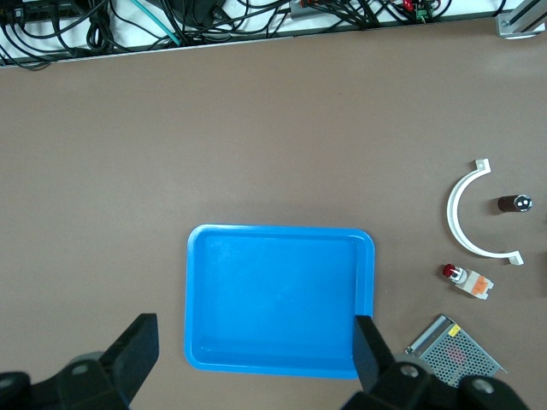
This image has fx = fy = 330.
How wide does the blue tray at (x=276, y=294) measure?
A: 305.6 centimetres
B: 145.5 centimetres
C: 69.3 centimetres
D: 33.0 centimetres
D
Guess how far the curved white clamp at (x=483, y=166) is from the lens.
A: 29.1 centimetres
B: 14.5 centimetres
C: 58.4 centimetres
C
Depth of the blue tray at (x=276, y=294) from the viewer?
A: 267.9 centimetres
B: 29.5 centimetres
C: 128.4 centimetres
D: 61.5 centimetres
D
